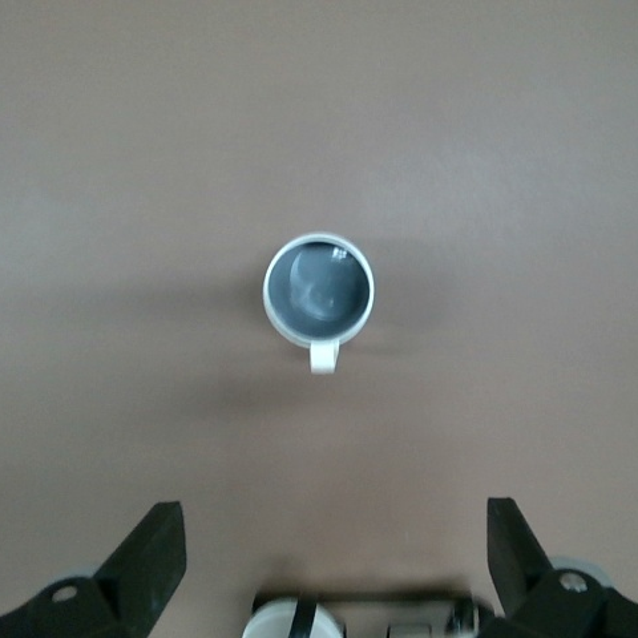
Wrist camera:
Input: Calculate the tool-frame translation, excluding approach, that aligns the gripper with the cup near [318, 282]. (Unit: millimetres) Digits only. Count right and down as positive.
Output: -33, -59
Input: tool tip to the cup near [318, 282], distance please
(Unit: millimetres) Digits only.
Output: 313
